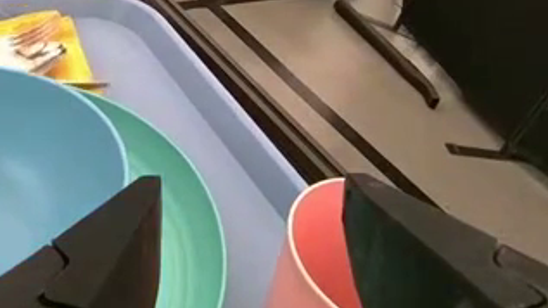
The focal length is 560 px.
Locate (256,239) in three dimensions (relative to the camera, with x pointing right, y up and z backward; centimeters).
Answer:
(-1.3, -5.5, -37.3)

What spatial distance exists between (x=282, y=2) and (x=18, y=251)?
242.8cm

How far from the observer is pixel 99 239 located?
0.074 m

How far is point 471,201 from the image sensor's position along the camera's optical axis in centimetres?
188.9

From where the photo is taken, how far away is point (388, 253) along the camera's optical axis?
90 millimetres

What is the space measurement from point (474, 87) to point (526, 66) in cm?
25.8

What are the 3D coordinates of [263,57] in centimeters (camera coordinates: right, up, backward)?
(-4.6, 37.6, -217.5)

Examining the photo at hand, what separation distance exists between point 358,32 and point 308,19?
9.52 inches

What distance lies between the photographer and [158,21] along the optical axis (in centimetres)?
49.1

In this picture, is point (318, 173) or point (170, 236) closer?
point (170, 236)

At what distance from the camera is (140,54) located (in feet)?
1.596

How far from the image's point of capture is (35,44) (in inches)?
16.48

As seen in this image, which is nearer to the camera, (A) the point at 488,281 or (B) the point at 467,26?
(A) the point at 488,281

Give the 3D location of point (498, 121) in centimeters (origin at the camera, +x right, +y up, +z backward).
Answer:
(84.3, 12.9, -225.4)

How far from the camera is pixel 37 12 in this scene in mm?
466

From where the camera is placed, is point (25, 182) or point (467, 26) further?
point (467, 26)

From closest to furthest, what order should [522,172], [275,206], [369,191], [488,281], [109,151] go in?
1. [488,281]
2. [369,191]
3. [109,151]
4. [275,206]
5. [522,172]

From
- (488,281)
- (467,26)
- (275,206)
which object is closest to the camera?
(488,281)

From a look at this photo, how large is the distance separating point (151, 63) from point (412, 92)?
195.2cm

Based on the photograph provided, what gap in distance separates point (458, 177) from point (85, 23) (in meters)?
1.691

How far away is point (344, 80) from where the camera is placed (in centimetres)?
223.9

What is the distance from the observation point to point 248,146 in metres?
0.418

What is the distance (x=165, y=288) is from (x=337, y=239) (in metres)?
0.106
